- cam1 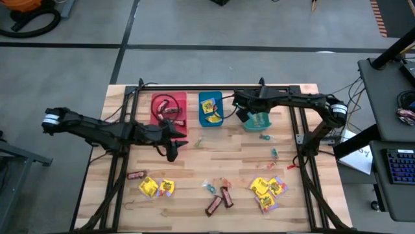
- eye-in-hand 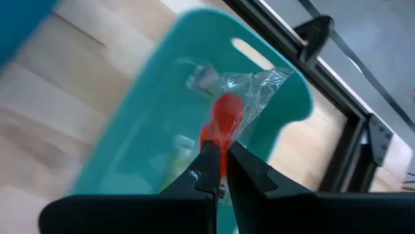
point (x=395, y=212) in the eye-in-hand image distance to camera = 36 mm
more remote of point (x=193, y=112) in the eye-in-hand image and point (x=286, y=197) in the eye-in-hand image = Point (x=193, y=112) in the eye-in-hand image
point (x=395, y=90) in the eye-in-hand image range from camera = 1799 mm
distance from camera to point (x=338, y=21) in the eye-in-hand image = 1557 mm
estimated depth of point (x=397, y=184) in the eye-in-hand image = 359 mm
